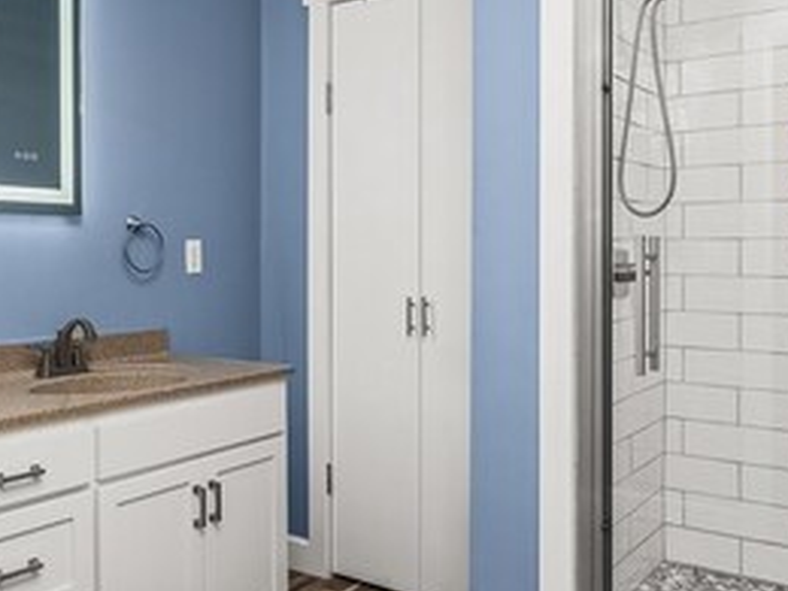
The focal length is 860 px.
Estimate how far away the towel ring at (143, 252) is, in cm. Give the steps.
Edge pixels: (143, 217), (143, 282)
Actual size ≈ 22.8 cm
Size in pixels = 282 - 217 = 65 px
Distance = focal length × actual size / size in pixels = 860 × 22.8 / 65 = 301.7 cm
